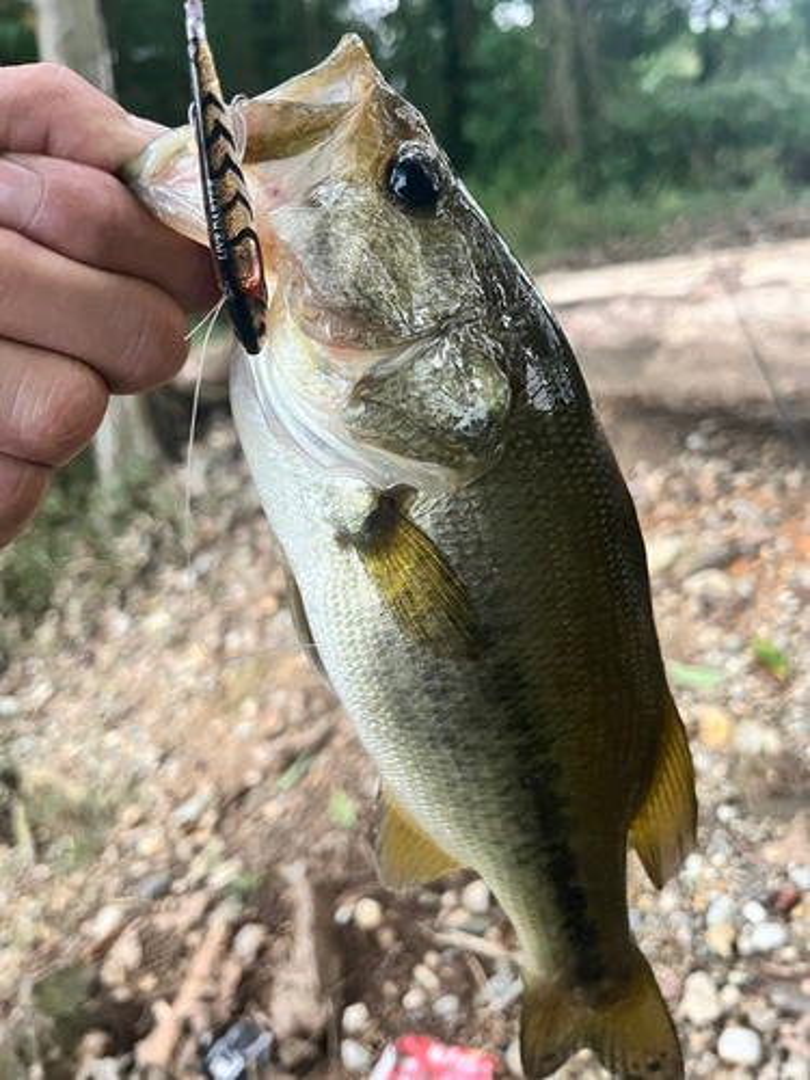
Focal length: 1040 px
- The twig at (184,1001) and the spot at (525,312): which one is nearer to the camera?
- the spot at (525,312)
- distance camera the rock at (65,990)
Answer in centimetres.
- 72.9cm
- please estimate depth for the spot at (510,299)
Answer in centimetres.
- 41.8cm
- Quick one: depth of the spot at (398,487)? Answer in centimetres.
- 41.3cm
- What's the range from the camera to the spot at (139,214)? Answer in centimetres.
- 40.8cm
